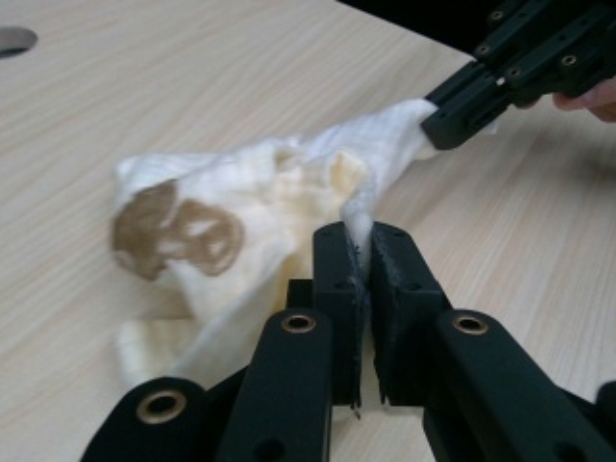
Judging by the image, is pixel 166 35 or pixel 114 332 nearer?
pixel 114 332

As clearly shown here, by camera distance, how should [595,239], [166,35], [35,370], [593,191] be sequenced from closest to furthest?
[35,370]
[595,239]
[593,191]
[166,35]

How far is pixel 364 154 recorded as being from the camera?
0.192 metres

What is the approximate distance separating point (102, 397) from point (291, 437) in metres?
0.152

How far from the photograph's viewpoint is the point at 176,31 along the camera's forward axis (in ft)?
1.153

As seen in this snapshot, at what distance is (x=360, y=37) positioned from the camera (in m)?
0.367

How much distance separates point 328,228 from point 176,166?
0.110 meters

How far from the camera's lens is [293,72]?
0.326 m

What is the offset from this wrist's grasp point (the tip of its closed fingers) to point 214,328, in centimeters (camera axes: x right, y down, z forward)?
(-4.5, 2.6, 3.1)

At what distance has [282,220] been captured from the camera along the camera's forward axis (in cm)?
16.5

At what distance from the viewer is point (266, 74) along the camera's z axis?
1.057 feet

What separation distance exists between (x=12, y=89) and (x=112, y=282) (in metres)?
0.182

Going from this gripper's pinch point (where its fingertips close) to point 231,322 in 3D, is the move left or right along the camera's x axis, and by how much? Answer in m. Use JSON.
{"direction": "left", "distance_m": 0.039}

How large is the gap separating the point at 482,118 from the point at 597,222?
0.115 metres

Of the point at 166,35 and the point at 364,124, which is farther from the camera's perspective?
the point at 166,35

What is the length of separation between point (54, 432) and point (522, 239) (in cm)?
24.5

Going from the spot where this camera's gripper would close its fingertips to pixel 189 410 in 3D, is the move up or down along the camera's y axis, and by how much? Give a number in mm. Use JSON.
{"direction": "down", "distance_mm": 17}

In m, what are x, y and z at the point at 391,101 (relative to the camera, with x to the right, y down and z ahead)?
(0.063, -0.098, 0.312)

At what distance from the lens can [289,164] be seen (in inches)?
7.06

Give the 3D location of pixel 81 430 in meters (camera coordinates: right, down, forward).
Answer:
(-0.087, 0.077, 0.163)

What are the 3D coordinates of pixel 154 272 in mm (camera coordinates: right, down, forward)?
(-60, 16, 165)

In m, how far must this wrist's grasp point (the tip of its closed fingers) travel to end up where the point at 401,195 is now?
0.149

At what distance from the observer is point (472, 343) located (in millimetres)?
66

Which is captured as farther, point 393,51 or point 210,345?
point 393,51

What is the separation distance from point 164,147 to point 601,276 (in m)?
0.267

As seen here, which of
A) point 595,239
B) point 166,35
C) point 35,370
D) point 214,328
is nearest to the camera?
point 214,328

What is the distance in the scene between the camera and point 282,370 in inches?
2.42
